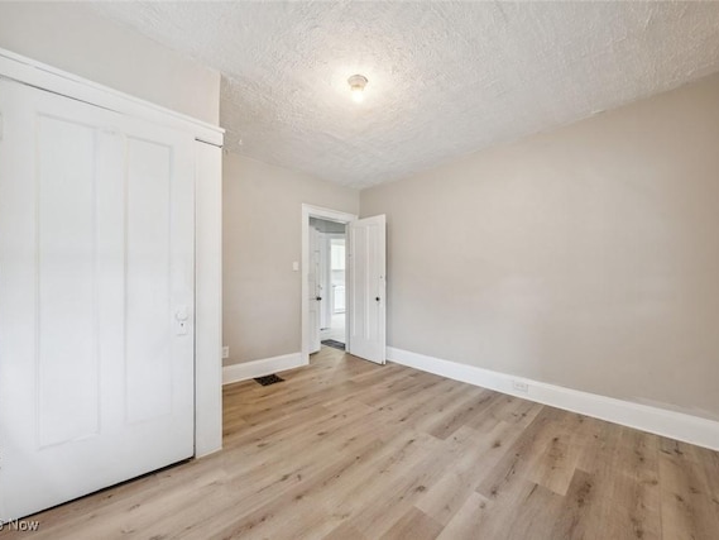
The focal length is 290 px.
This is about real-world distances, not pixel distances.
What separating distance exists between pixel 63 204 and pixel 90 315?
23.3 inches

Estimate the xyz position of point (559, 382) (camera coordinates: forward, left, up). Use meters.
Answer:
(2.60, -1.90, -1.06)

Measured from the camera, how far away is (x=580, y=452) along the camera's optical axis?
194 cm

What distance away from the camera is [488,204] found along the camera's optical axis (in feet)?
10.3

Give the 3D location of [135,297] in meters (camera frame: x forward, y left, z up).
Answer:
(1.75, 1.31, -0.16)

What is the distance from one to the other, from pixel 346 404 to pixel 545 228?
2.59 meters

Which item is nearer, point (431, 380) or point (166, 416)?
point (166, 416)

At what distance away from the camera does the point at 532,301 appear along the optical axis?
2797mm

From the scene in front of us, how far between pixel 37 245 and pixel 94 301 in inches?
13.9

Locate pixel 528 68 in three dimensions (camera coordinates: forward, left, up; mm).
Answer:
(1899, -1168, 1374)

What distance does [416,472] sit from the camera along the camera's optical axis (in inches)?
70.6

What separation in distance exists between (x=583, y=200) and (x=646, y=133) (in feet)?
2.04

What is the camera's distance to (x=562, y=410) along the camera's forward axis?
2534 millimetres

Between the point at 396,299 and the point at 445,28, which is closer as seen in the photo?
the point at 445,28

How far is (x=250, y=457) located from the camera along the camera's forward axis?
6.52 ft

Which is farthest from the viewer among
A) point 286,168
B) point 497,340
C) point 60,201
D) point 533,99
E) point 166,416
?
point 286,168

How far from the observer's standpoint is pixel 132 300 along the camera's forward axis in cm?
174

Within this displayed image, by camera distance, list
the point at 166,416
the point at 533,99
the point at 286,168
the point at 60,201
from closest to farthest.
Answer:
the point at 60,201
the point at 166,416
the point at 533,99
the point at 286,168

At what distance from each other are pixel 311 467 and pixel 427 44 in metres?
2.75

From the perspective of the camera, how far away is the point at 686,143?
202 cm

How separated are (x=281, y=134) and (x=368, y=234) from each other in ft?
6.02

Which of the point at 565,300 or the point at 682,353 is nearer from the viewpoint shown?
the point at 682,353

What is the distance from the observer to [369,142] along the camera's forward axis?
3.03m
